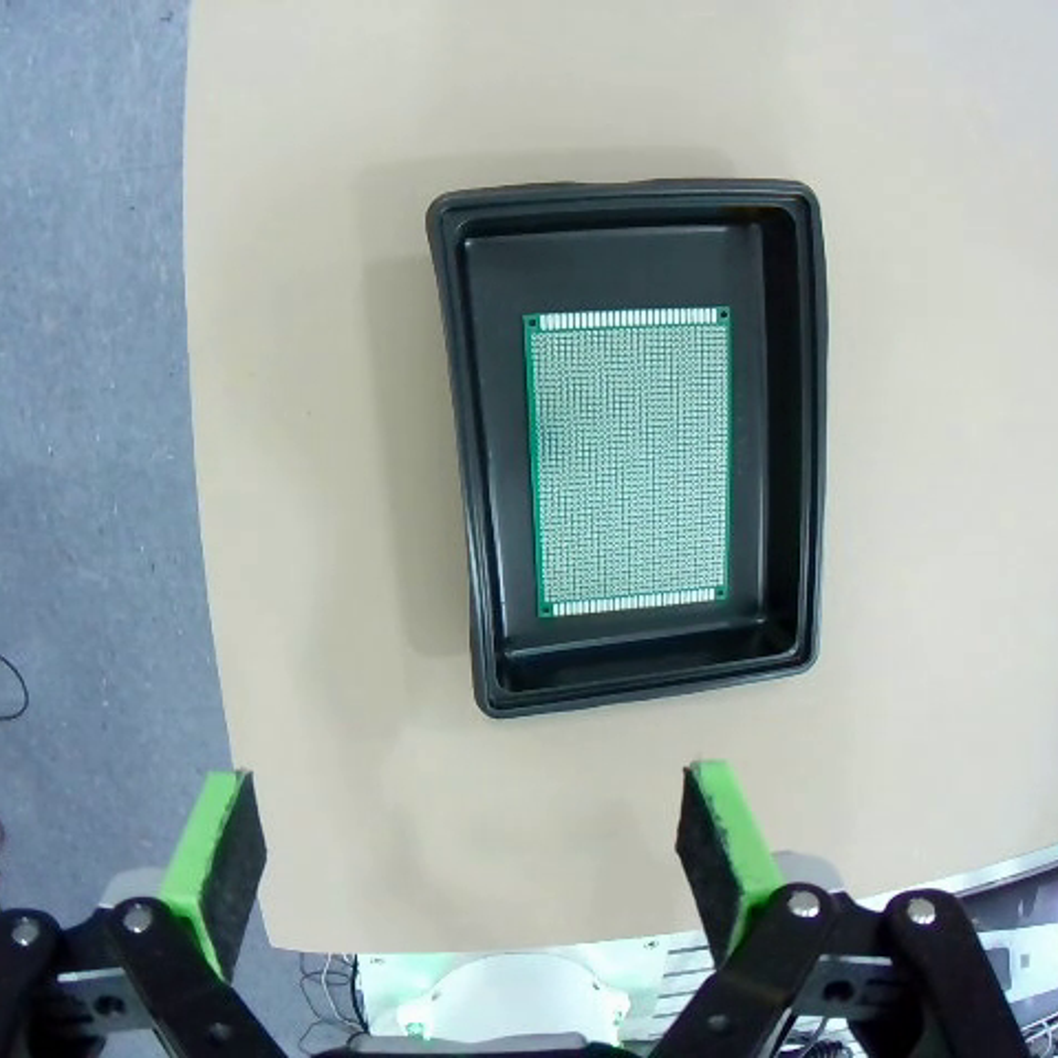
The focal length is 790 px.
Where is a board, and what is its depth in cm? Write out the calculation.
Pixel: (629, 461)
Opposite edges: (627, 309), (636, 609)
Span in the image = sqrt((636 - 627)^2 + (609 - 309)^2) = 300 px
Real span: about 11.9 cm
Depth = focal length * real span / span in the image = 790 * 11.9 / 300 = 31.3 cm
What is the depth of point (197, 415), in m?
0.287
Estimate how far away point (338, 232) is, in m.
0.270
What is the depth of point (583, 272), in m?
0.277
